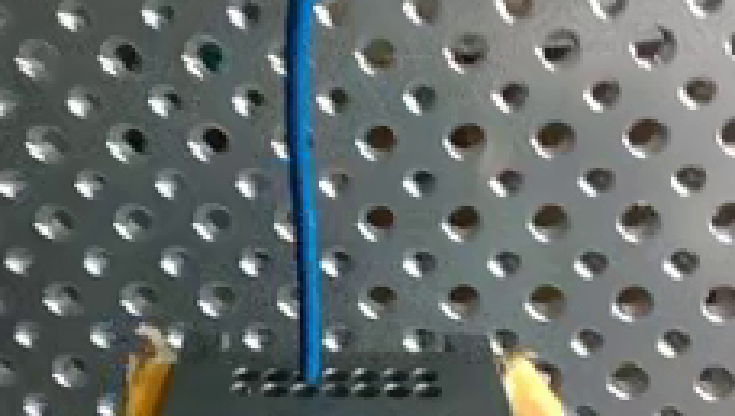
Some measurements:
How far would I have to move to get from the point at x=201, y=382 to the clamped connector near x=336, y=407 in a straight line (mm)?
18 mm.
Could you work out the distance between the point at x=172, y=217 and the point at x=178, y=133 (mm)?
21 mm.
Looking at this photo, what's the depth of the point at x=178, y=133 (mm)?
230 mm.
Pick the nearer of the point at x=504, y=204 and the clamped connector near x=336, y=407.
The clamped connector near x=336, y=407.
the camera and the point at x=82, y=127 less than 500 mm apart?
Yes.
Is the point at x=275, y=311 less than 510 mm from the camera?
Yes.
